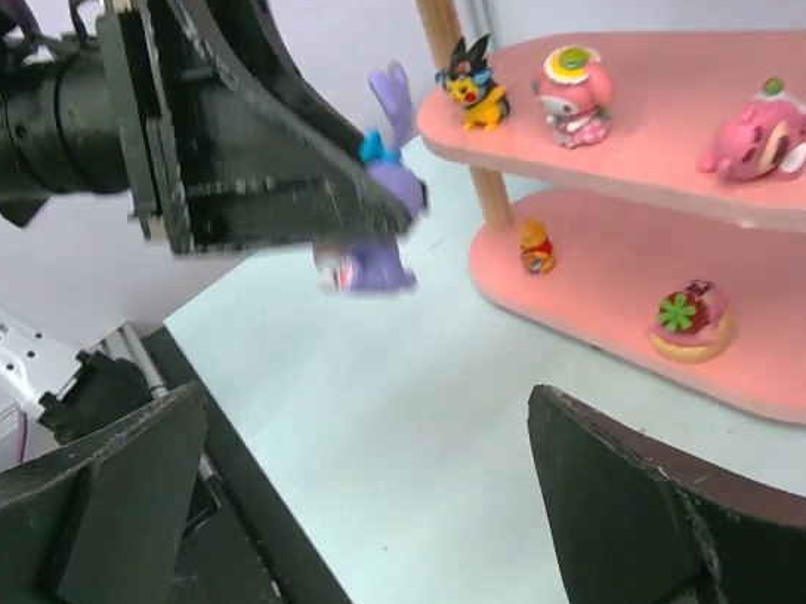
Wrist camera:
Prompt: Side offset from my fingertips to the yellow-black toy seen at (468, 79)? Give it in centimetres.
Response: Roughly 7 cm right for the yellow-black toy seen at (468, 79).

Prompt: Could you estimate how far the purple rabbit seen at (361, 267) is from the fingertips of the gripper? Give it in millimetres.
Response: 90 mm away.

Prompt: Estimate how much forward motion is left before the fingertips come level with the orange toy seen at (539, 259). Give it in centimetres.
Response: Something like 31 cm.

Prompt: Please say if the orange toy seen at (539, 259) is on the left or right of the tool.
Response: Right, I think.

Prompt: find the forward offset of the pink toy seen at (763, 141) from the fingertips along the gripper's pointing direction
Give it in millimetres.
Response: Close to 165 mm.

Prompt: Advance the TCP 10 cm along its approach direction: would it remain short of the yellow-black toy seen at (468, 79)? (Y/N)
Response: Y

